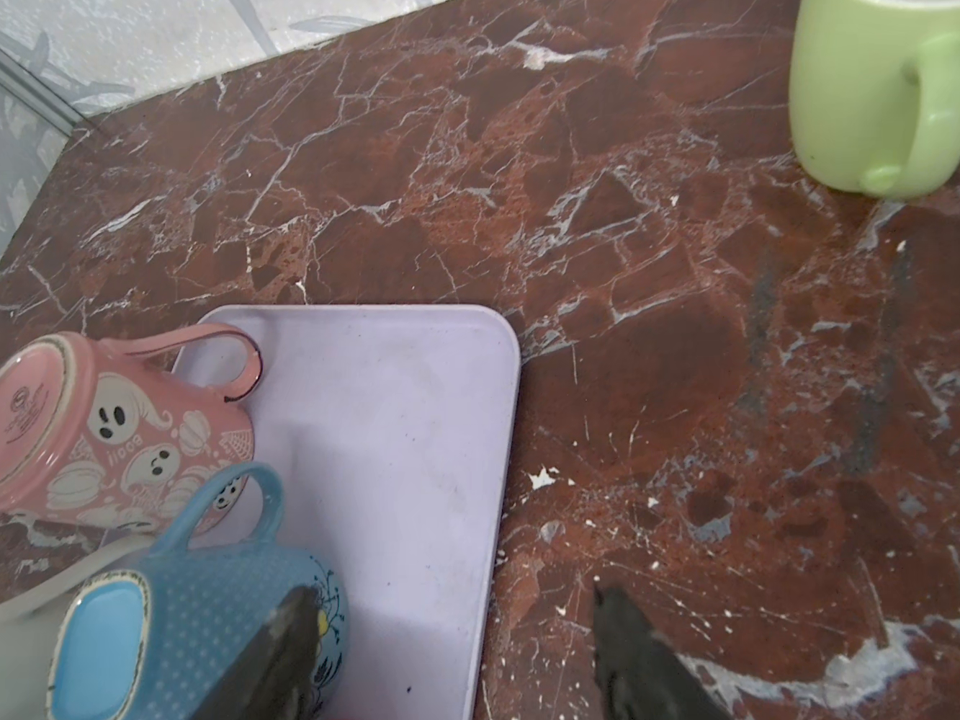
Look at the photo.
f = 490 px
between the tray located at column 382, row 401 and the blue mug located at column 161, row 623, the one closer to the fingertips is the blue mug.
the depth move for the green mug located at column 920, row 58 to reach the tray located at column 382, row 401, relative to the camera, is farther
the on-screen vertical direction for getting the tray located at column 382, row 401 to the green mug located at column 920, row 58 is up
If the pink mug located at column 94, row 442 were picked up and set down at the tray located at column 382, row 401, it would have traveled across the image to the right.
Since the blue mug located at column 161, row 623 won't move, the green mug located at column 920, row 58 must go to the left in the image to meet it.
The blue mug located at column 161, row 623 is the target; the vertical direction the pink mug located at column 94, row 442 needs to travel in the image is down.
